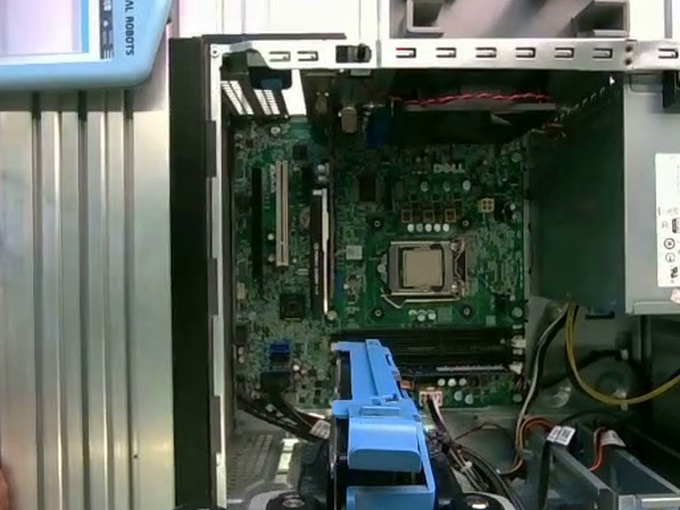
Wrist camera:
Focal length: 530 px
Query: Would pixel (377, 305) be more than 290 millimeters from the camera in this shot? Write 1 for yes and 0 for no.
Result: 1
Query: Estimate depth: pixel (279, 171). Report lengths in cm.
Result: It's roughly 42.7 centimeters from the lens.
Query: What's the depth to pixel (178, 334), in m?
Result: 0.283 meters.
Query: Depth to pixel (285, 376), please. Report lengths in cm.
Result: Close to 42.8 centimeters.
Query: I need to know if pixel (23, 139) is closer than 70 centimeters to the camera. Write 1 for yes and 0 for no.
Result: 1
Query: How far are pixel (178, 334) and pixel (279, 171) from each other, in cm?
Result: Just about 18.5 centimeters.
